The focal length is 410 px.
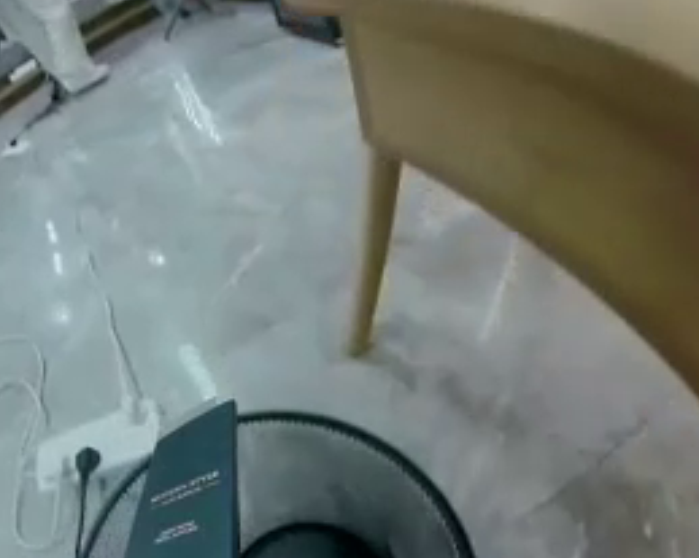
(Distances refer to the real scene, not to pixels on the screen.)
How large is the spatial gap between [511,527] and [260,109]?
1085mm

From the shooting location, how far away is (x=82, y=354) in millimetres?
604

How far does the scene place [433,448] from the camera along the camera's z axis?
0.471m

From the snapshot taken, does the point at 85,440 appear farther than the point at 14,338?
No

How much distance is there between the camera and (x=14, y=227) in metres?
0.975

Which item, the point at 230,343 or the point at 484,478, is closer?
the point at 484,478

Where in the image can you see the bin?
[403,527]

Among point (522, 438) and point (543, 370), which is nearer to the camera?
point (522, 438)

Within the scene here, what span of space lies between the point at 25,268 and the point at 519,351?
1.053 m

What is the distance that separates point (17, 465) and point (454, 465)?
0.655 m

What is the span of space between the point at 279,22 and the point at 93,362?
1477 mm

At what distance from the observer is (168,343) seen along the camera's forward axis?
0.602 meters

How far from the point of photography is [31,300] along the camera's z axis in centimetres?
73.0

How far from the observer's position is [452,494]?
0.432 m

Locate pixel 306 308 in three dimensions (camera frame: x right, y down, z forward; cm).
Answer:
(-6.2, 4.3, 62.6)

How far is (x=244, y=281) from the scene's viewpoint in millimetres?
678

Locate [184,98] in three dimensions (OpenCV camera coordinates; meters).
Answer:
(-0.493, -0.626, 1.296)

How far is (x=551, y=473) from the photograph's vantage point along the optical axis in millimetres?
445
